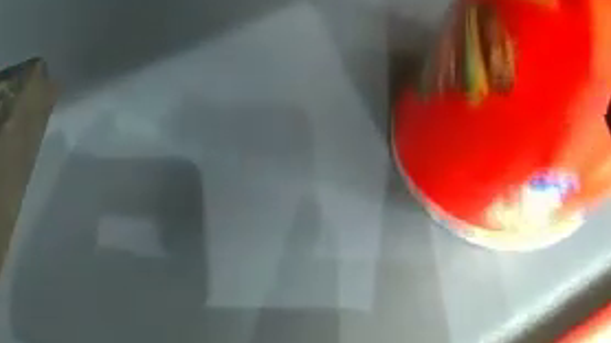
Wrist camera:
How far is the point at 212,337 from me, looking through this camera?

Around 0.202 m.

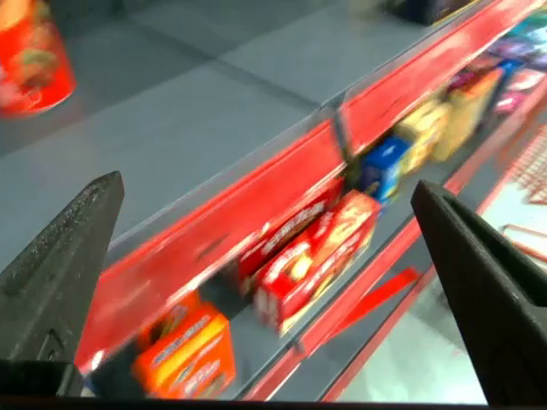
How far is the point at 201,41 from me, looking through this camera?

Around 0.366 m.

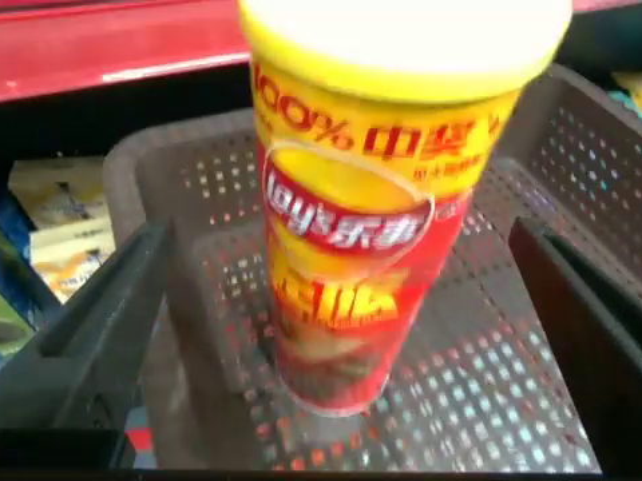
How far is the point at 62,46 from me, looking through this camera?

Around 0.228 m.

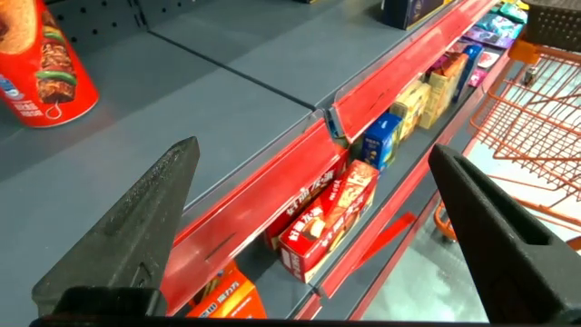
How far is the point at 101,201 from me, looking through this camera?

Around 0.212 m.

